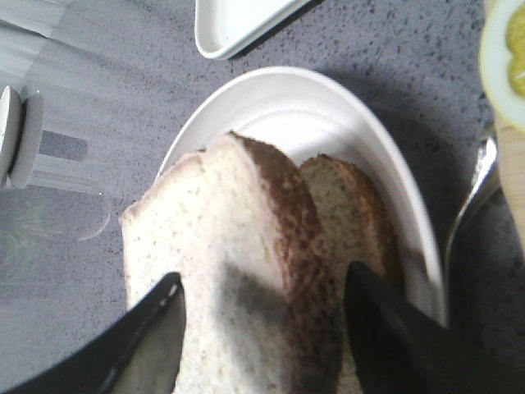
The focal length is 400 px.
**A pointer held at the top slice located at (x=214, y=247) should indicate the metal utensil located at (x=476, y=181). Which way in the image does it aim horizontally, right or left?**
Right.

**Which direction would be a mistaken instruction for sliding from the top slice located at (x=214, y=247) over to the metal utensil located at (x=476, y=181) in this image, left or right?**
Left.

